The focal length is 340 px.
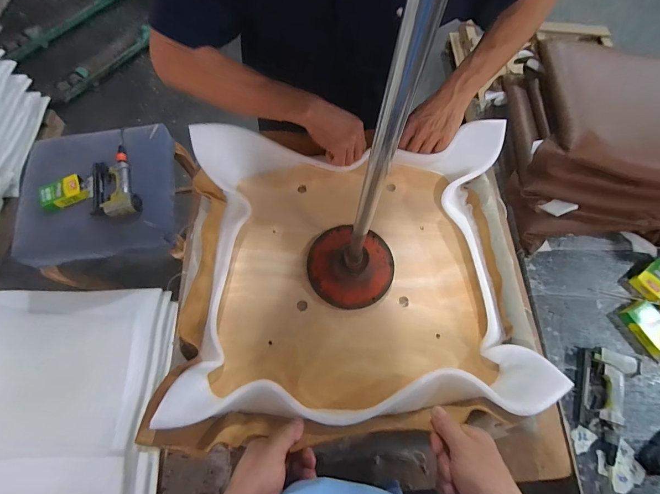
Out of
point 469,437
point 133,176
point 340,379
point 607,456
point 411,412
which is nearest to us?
point 469,437

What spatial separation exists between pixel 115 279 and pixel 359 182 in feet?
4.851

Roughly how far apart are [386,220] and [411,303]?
6.03 inches

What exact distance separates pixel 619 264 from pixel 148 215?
139.9 cm

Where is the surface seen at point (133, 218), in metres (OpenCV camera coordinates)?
(-0.606, -0.090, 1.050)

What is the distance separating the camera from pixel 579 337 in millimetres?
873

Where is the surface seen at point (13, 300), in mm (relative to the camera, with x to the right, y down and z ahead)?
(-1062, 179, 1161)

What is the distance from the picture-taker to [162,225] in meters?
1.109

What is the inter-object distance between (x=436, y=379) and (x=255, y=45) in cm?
60.1

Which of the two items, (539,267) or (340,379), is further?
(539,267)

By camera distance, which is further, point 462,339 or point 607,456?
point 607,456

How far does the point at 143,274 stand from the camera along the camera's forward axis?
1.768 metres

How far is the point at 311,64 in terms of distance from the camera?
23.87 inches

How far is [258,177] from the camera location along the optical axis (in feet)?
2.065

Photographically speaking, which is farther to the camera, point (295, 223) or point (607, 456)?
point (607, 456)

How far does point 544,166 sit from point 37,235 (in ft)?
4.885

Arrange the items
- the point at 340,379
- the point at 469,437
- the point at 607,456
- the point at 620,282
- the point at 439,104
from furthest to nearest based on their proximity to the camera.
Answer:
the point at 620,282 → the point at 607,456 → the point at 439,104 → the point at 340,379 → the point at 469,437

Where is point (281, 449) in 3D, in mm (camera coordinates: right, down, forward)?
(-56, 233, 400)

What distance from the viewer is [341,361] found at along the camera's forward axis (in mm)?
531

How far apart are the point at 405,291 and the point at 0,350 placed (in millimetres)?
1352

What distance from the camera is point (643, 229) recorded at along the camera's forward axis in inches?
36.46

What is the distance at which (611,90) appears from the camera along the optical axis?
93.7 cm

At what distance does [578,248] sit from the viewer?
0.944 meters
